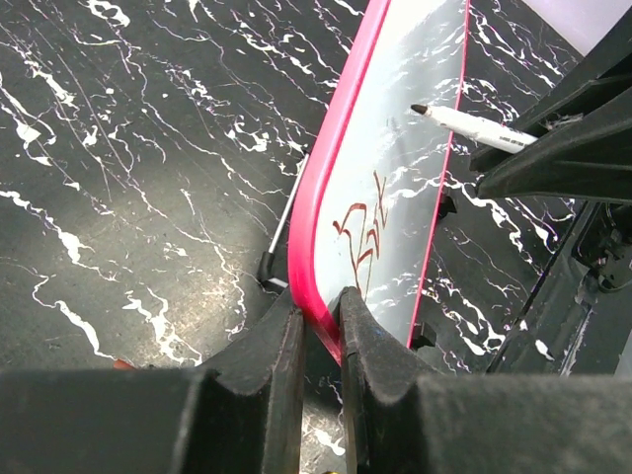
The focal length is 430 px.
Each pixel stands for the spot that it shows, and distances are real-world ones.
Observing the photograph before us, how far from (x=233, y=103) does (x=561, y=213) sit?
16.13 inches

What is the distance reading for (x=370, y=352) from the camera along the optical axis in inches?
3.40

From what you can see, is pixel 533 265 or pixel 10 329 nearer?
pixel 10 329

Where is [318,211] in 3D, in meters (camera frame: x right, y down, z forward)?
(0.001, -0.006, 0.107)

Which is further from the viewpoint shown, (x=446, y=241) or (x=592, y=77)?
(x=446, y=241)

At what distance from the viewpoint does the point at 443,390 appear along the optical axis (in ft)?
0.107

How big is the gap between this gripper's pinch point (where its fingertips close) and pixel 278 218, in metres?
0.261

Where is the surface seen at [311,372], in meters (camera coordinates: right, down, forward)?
(-0.003, 0.114, 0.359)

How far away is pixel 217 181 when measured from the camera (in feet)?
1.315

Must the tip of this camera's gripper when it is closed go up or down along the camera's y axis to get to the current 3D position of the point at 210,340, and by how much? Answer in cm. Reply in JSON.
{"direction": "down", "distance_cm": 6.4}

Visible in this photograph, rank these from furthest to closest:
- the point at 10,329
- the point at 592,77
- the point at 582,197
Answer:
the point at 10,329, the point at 582,197, the point at 592,77

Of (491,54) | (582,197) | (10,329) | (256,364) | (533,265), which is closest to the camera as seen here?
(256,364)

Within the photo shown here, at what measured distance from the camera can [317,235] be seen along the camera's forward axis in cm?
11.1

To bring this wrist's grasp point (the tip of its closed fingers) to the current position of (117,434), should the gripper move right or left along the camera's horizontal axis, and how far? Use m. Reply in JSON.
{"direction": "left", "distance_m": 0.017}

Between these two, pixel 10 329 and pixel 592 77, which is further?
pixel 10 329

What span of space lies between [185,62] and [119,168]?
13.7 centimetres

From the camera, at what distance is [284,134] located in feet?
1.447

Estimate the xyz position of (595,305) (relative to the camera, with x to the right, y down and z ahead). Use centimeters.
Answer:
(32.2, 7.9, 47.6)

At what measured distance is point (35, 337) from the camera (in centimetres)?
31.3

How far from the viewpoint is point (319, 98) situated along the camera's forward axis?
0.472 metres

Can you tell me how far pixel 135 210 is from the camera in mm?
368

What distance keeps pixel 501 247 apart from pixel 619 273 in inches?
6.41

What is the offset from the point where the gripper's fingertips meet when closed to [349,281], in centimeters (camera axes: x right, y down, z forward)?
(1.0, -0.4, -0.2)

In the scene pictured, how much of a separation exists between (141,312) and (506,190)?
280mm

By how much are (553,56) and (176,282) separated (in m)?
0.632

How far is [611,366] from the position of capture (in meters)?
0.452

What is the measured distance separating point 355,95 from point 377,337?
69 millimetres
